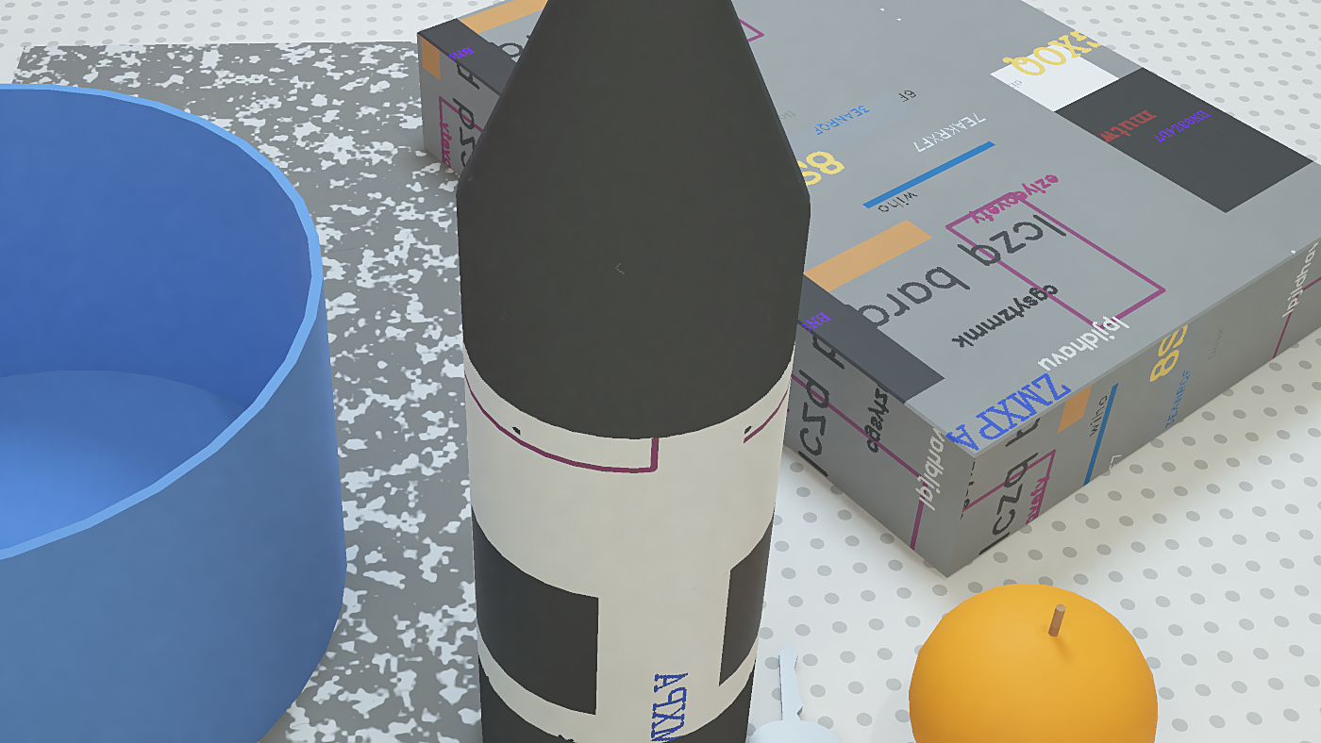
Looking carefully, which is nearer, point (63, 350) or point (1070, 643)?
point (1070, 643)

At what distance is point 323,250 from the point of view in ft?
2.124

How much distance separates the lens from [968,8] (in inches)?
27.31

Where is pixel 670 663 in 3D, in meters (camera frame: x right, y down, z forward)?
(0.002, 0.071, 0.418)

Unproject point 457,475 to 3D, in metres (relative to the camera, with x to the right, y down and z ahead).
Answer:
(-0.067, 0.034, 0.563)

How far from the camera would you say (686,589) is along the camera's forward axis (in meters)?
0.401

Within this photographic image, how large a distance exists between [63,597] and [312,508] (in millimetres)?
85

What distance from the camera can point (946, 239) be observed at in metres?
0.578

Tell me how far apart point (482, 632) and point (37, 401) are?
218 millimetres

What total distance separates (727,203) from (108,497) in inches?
11.32

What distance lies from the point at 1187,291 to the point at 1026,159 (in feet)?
0.274

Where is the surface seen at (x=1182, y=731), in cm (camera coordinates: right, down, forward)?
(15.2, 10.5, 49.9)

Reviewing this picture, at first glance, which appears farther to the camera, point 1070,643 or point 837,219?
point 837,219

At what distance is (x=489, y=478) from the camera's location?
395 mm

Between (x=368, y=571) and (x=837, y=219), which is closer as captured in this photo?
(x=368, y=571)

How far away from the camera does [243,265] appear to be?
1.738 feet

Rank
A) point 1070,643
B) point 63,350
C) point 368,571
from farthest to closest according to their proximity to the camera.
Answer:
point 63,350 > point 368,571 > point 1070,643

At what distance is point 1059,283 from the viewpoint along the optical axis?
1.847ft

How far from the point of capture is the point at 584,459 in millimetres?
369

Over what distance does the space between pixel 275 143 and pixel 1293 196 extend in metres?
0.392

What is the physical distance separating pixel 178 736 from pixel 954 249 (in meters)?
0.291

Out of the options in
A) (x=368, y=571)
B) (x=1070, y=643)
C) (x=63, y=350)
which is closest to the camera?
(x=1070, y=643)

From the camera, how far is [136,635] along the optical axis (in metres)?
0.417
